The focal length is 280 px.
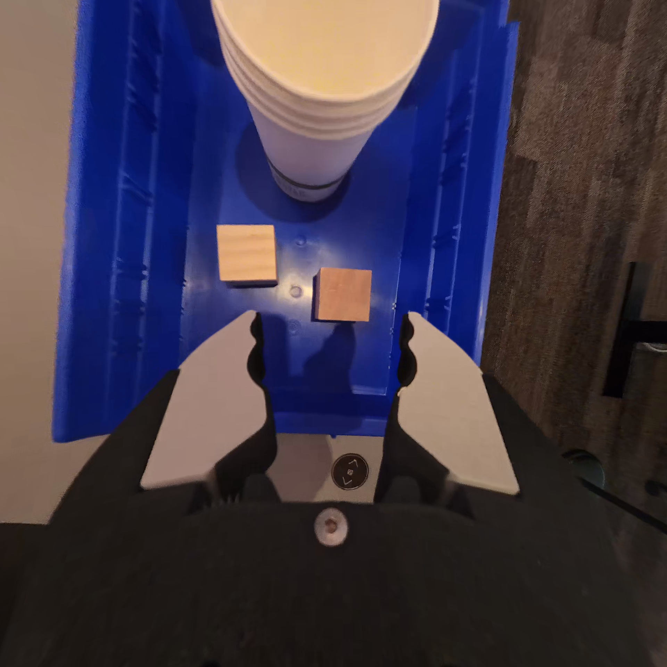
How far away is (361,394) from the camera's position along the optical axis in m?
0.255

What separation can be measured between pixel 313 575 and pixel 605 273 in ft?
5.205

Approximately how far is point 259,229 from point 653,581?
2.220m

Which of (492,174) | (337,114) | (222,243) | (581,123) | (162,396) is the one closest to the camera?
(162,396)

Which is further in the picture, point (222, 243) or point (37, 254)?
point (37, 254)

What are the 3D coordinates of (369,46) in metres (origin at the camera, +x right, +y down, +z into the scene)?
(0.014, -0.114, 0.111)

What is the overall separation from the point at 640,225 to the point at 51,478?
183.8 cm

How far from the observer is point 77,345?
0.136m

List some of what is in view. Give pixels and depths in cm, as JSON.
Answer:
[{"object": "blue bin", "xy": [119, 252], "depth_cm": 15.6}, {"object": "browner cube", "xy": [343, 294], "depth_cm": 20.9}, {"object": "round black button", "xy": [349, 471], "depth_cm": 26.1}, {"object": "pale cube", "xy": [247, 255], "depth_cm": 19.7}]

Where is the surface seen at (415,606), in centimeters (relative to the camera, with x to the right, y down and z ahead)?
(1.2, 4.0, 4.1)

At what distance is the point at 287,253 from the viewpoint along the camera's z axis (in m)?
0.239

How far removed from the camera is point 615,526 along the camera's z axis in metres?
1.231

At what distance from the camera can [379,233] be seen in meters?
0.249

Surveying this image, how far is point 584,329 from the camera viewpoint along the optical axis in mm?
1142

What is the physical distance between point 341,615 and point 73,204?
179mm

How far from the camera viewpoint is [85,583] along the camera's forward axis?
1.78 inches

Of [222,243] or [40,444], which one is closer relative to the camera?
[222,243]

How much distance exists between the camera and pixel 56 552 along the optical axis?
4.9cm
